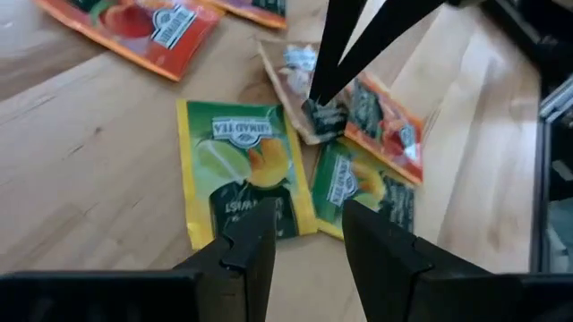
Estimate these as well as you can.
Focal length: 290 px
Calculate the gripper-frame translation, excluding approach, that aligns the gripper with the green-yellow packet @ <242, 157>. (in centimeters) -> left: 3.4, then up: 0.7
